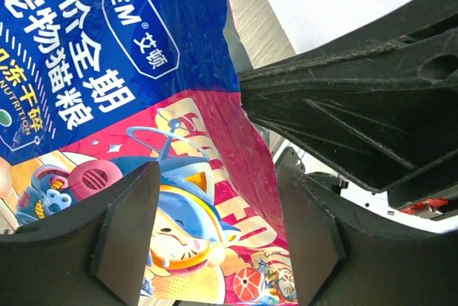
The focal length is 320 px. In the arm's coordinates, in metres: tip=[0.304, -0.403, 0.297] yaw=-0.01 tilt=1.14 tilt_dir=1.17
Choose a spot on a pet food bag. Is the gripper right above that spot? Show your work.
Pet food bag: pixel (83, 53)
Spot straight below the gripper: (170, 168)
Error right in the picture ≈ -0.051 m
Error up in the picture ≈ 0.055 m
Picture right, in the arm's axes = (cos(yaw), sin(yaw)) = (cos(-0.01), sin(-0.01)) = (1.000, -0.010)
Picture up, in the arm's axes = (-sin(yaw), cos(yaw)) = (0.010, 1.000)
Move = error right * picture right + error up * picture up = -0.051 * (1.000, -0.010) + 0.055 * (0.010, 1.000) = (-0.050, 0.056) m
Target = tip + move = (0.304, -0.403) + (-0.050, 0.056) = (0.254, -0.347) m
Distance to move = sqrt((-0.050)^2 + 0.056^2) = 0.075 m
Lined up (within 0.02 m)? 0.075 >= 0.02, so no
